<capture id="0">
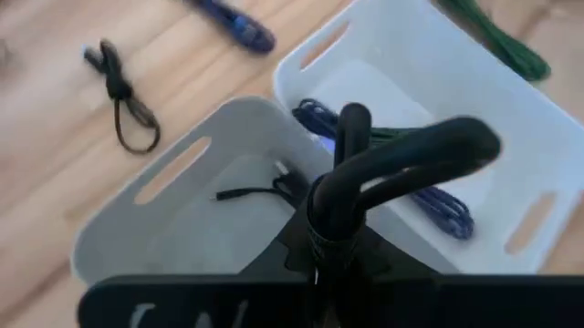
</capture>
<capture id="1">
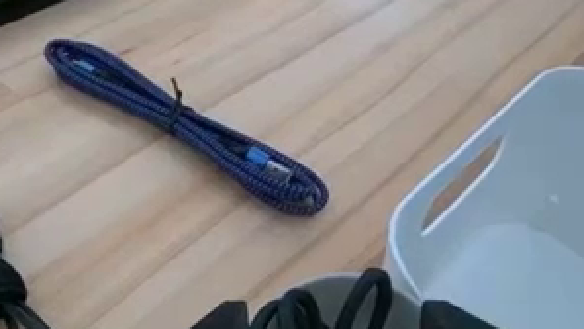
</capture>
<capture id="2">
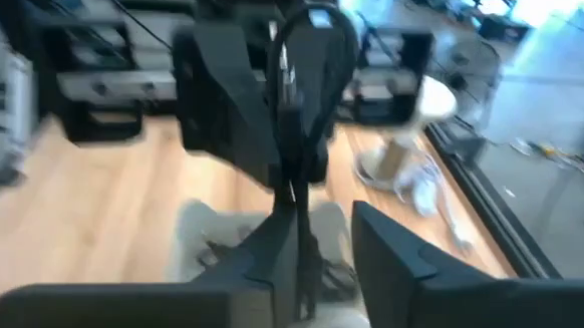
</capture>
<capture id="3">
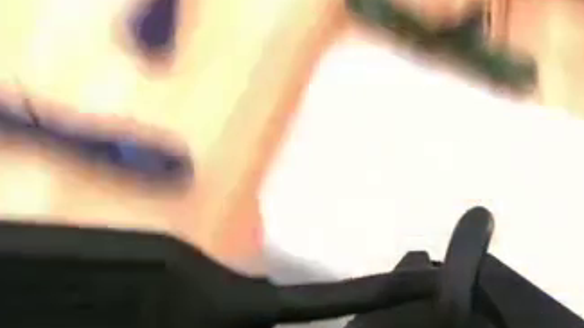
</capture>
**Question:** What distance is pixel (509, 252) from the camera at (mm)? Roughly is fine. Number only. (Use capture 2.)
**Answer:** 474

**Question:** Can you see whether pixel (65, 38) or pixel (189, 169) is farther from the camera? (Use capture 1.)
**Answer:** pixel (65, 38)

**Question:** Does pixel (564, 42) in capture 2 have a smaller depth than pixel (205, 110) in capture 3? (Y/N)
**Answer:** N.

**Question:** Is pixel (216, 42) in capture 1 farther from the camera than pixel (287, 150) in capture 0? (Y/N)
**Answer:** Y.

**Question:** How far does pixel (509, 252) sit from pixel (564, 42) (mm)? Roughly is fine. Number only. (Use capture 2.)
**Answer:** 4997

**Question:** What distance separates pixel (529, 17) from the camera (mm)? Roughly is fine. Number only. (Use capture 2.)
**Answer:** 4048

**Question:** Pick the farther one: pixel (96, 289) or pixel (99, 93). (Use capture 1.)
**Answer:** pixel (99, 93)

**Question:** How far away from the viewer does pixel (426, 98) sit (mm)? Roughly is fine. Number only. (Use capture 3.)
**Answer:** 331

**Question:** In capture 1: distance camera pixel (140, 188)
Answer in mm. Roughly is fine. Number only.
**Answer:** 284

